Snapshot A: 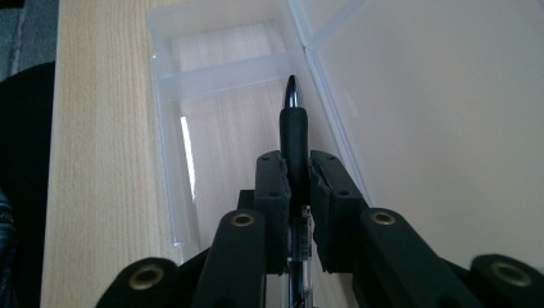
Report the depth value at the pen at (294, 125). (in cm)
9.8 centimetres
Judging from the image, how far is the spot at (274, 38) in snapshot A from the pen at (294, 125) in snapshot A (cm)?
8.1 centimetres
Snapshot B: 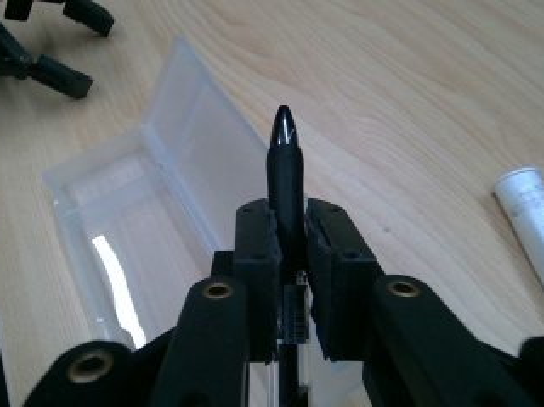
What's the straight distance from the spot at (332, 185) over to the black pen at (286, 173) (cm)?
15.5 centimetres
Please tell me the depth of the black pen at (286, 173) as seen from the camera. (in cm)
9.7 centimetres
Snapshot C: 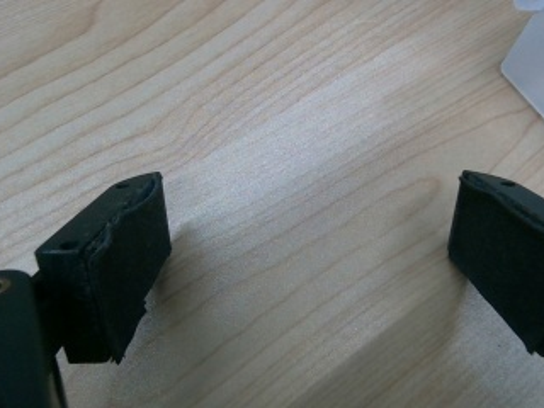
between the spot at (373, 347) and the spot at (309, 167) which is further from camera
the spot at (309, 167)
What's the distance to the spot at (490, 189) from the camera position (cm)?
7.7 centimetres
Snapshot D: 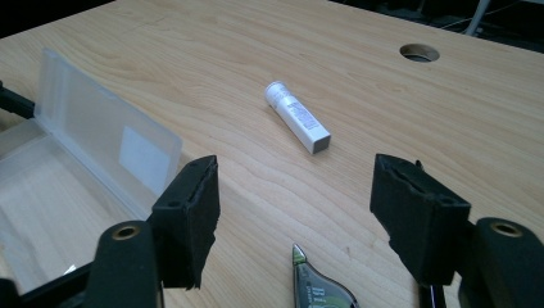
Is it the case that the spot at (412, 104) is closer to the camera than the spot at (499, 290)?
no
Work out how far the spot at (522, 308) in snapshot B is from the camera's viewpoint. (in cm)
20.7 centimetres
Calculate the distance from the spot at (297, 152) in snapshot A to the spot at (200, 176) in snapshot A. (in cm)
5.5 centimetres
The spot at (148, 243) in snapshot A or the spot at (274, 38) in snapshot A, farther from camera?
the spot at (274, 38) in snapshot A
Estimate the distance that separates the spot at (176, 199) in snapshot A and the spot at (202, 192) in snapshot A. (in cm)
1.2 centimetres
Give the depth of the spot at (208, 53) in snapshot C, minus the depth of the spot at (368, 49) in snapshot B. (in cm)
-17.7 centimetres
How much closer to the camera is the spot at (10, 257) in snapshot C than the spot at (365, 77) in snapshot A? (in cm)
4.4 centimetres
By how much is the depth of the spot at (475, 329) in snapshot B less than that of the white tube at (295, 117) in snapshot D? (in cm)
5.8 centimetres
